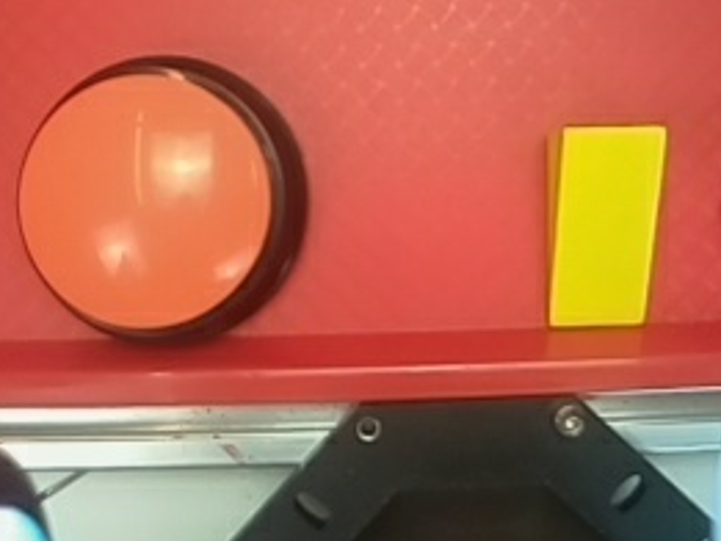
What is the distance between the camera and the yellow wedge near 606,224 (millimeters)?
276 mm

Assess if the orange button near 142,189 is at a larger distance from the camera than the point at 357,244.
no

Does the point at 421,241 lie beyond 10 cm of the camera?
yes

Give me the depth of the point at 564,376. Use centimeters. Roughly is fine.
27 cm

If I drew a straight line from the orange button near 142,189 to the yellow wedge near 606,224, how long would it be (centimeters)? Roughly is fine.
14 cm

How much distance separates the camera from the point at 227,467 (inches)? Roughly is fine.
12 in

